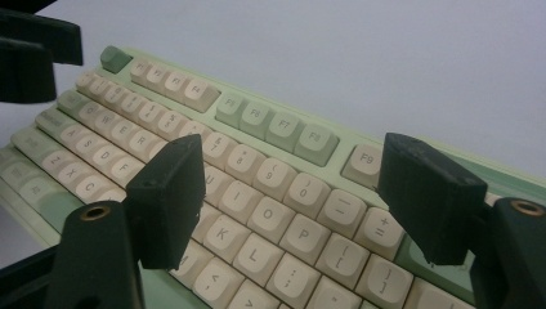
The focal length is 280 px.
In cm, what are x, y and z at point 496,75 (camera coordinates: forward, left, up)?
(20.1, -16.2, 5.7)

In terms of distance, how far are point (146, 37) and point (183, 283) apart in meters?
0.268

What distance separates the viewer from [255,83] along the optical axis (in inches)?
9.17

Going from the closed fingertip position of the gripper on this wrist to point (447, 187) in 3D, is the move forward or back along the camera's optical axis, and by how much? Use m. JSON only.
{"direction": "back", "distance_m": 0.043}

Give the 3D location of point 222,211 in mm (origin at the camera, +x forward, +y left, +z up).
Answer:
(143, 26, -29)

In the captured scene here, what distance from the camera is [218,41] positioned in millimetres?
274

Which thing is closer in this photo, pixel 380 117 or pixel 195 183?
pixel 195 183

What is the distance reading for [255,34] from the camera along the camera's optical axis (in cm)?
27.1

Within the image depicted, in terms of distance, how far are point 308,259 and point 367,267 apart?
2.4cm

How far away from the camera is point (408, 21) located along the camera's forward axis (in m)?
0.249

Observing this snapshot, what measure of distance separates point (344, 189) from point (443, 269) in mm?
51

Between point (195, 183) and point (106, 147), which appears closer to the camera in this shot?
point (195, 183)

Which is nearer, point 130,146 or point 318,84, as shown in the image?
point 130,146

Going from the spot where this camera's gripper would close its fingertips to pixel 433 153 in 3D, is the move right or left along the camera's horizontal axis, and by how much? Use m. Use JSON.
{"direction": "right", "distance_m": 0.039}

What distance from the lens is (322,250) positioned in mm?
121

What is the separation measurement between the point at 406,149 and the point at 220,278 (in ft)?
0.299

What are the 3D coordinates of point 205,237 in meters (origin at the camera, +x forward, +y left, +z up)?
(0.133, 0.032, -0.040)

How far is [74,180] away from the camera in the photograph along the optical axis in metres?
0.162

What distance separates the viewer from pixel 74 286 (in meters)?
0.048

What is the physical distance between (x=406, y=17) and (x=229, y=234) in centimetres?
24.7

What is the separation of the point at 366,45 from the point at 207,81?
140mm

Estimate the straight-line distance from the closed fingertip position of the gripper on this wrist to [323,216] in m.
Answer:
0.030

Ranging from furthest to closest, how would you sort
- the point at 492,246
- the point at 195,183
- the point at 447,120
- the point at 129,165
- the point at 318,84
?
the point at 318,84 → the point at 447,120 → the point at 129,165 → the point at 195,183 → the point at 492,246

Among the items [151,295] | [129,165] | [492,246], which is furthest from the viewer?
[129,165]

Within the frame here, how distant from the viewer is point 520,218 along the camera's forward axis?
0.062 m

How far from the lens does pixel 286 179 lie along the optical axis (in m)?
0.138

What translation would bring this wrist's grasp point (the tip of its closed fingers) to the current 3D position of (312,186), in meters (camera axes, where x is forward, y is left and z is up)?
(0.021, -0.010, -0.009)
